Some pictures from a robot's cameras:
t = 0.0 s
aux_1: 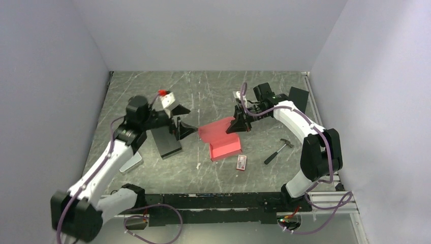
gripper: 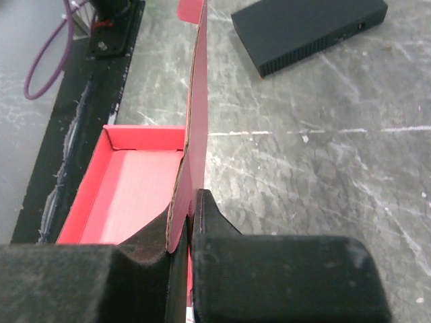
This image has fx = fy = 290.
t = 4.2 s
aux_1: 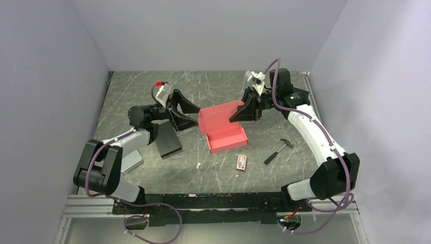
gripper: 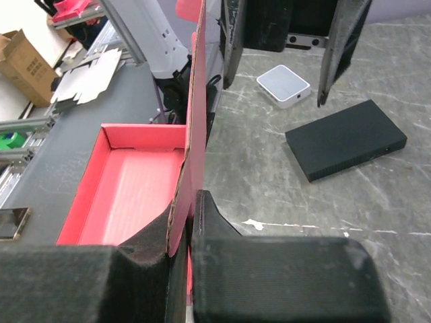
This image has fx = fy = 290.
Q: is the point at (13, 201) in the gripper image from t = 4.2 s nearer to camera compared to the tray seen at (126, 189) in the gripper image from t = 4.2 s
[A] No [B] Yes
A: A
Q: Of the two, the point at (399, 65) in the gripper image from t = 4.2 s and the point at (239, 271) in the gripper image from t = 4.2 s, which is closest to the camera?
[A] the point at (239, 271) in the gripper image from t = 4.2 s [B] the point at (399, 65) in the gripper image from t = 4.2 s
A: A
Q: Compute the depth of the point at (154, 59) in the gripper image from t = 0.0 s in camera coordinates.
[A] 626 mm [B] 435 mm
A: B
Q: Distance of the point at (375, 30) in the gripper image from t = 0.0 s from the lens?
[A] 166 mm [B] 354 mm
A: B
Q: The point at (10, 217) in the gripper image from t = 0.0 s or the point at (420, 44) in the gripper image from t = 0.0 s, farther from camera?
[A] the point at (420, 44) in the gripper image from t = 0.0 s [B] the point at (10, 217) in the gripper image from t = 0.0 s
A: B
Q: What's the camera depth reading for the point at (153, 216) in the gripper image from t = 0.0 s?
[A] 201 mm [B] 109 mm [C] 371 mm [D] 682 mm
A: A
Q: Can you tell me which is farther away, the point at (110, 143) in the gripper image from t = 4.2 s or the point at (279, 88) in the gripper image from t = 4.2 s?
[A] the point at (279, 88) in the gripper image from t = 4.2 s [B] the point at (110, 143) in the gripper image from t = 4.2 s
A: A
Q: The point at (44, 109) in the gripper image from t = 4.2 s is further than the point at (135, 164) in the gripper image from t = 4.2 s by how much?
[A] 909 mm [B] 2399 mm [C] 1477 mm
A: B
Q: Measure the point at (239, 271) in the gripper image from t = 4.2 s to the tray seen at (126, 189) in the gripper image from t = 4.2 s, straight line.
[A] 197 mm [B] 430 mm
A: A
